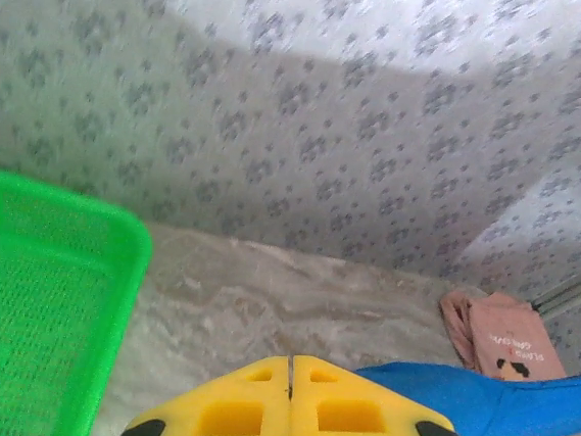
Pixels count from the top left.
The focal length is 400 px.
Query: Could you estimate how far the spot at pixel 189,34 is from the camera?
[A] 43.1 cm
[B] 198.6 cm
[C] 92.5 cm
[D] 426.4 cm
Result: A
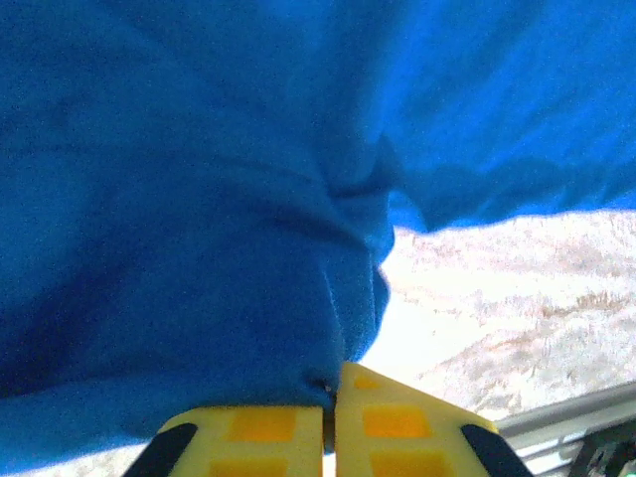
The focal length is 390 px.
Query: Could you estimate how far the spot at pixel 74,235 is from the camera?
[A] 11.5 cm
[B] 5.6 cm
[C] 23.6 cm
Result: A
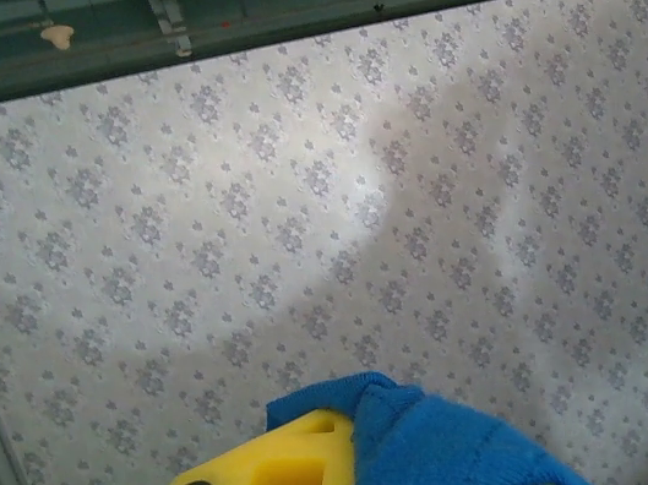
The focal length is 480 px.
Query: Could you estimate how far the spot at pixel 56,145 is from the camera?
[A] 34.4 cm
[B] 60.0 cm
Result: B
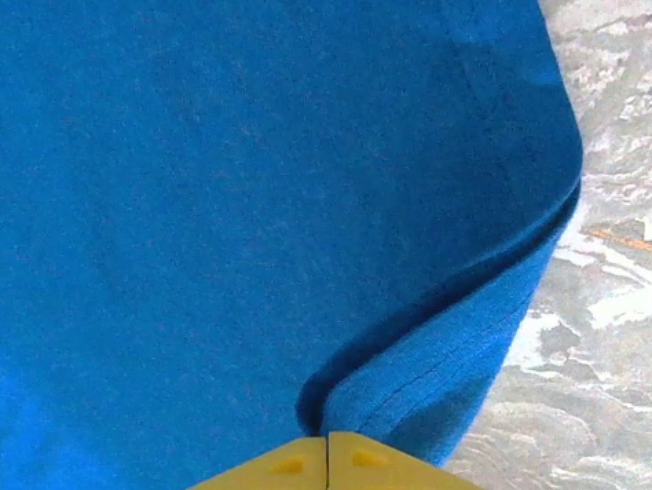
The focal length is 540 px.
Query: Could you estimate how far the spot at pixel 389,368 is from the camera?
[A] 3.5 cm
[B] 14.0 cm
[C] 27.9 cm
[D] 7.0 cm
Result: B
